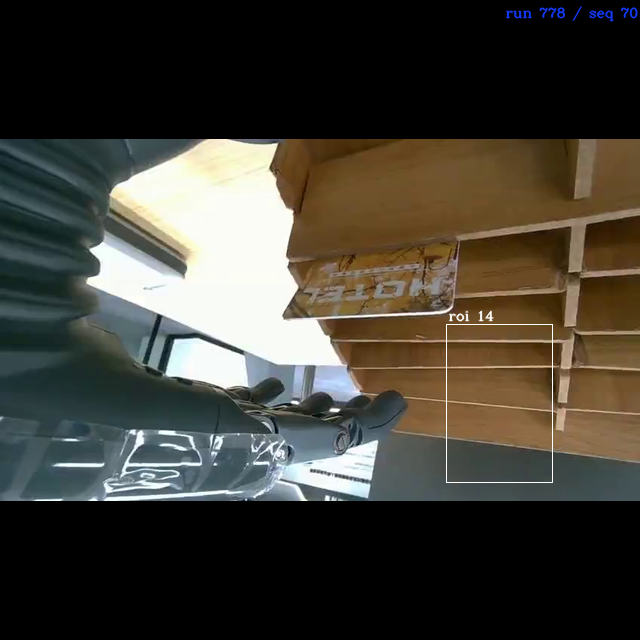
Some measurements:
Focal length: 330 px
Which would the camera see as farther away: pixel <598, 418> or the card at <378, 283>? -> pixel <598, 418>
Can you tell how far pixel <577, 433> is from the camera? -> 15.7 centimeters
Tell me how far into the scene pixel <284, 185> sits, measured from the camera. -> 13.2 centimeters
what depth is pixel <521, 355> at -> 13.9 centimeters
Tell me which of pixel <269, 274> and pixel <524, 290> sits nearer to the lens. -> pixel <524, 290>
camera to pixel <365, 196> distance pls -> 12.3 centimeters
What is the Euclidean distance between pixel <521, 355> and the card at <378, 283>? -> 8.4 centimeters
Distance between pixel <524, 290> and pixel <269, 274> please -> 25.1 centimeters
